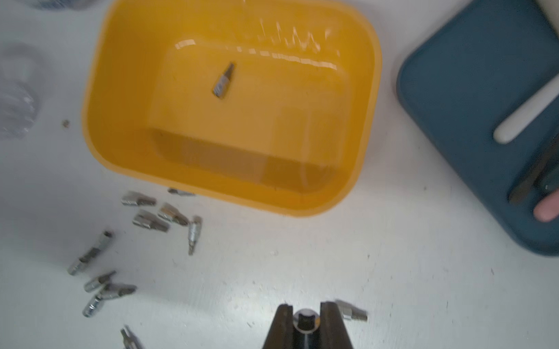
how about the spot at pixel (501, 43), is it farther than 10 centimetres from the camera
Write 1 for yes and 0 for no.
1

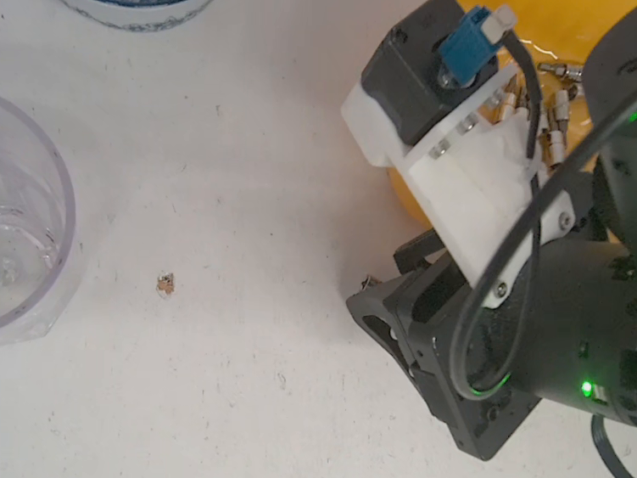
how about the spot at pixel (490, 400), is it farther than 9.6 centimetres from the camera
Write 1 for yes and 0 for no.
1

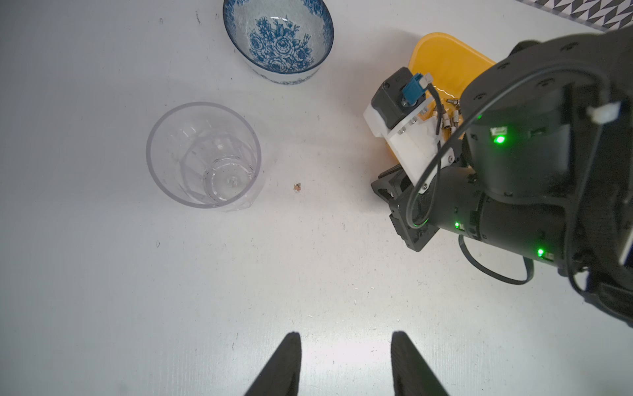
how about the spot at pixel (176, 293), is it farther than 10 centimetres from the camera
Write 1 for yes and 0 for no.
1

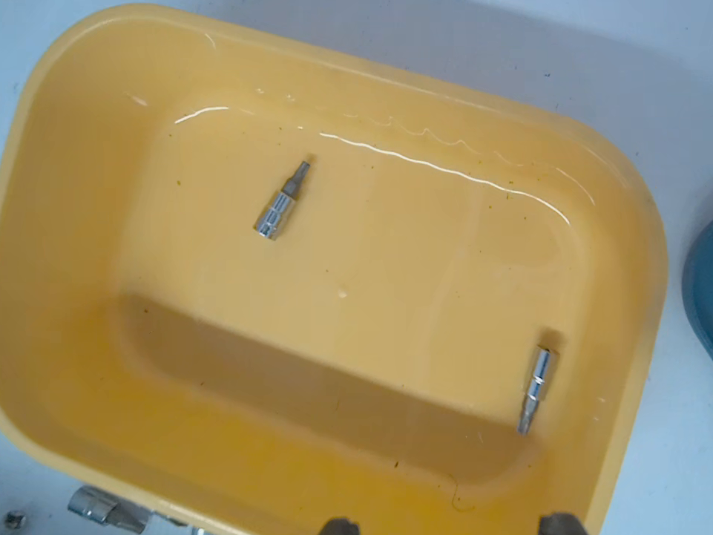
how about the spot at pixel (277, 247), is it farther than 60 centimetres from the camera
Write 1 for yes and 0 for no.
0

